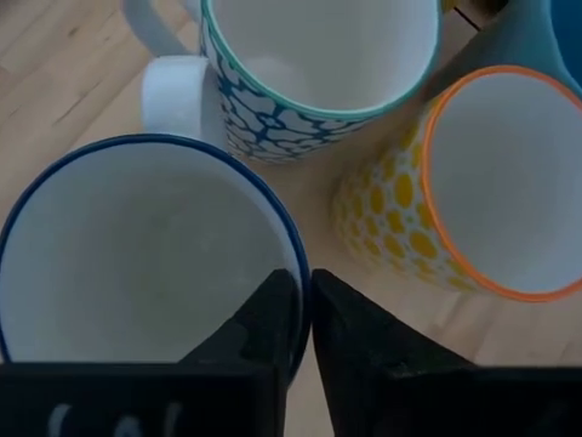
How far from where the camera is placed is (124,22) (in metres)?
0.35

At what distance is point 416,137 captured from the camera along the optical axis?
144 mm

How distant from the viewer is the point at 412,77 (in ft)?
0.46

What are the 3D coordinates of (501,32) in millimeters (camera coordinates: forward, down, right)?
(194, -90, 101)

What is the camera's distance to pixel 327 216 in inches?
9.21

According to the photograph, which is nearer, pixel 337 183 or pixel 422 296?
pixel 337 183

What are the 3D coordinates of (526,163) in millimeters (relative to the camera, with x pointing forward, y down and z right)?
(162, -22, 95)

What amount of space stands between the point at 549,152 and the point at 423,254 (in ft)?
0.21

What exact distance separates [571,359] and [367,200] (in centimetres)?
43.6

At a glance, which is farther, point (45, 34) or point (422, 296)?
point (422, 296)

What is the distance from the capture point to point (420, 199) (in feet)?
0.45

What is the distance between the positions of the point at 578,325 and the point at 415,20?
1.568 feet

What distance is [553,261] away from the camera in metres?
0.15

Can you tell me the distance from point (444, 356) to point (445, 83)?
0.23 m

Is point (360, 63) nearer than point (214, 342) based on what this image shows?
No

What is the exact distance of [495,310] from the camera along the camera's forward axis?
1.435ft

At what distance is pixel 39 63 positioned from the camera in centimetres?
32.7

